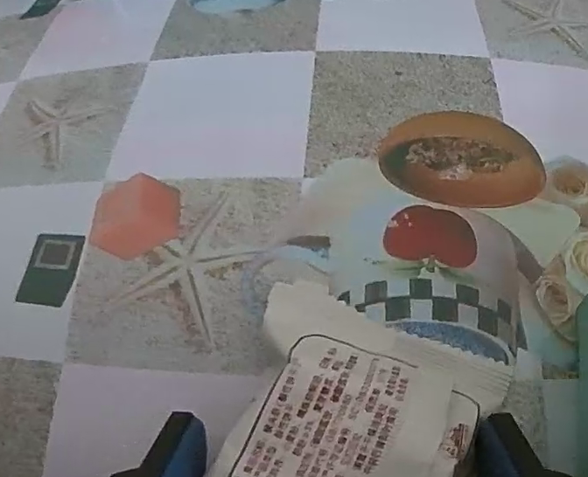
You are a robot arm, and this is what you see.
The nearer to the camera, of the spot at x=24, y=353 and the spot at x=362, y=74, is the spot at x=24, y=353.
The Euclidean distance from the spot at x=511, y=282 to the spot at x=442, y=275 measures 2.0 centimeters.
As for the spot at x=442, y=275 and the spot at x=468, y=31, the farther away is the spot at x=468, y=31.
The direct distance between the spot at x=468, y=31 and the spot at x=362, y=74 works out to 5.2 centimeters.
By my estimate, the spot at x=555, y=387 is 12.4 centimeters from the camera.
The depth of the spot at x=511, y=282 is 14.0 centimeters.
